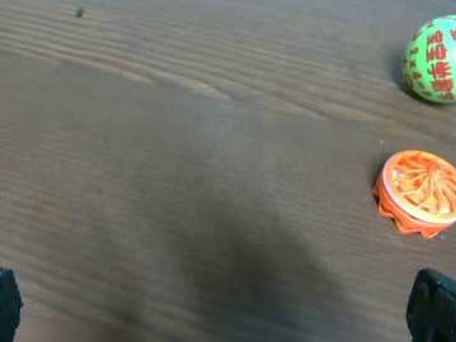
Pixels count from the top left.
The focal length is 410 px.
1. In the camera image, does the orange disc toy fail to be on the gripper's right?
no
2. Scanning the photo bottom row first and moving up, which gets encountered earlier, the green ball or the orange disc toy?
the orange disc toy
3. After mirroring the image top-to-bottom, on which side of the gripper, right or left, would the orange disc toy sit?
right
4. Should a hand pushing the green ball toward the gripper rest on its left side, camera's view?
no
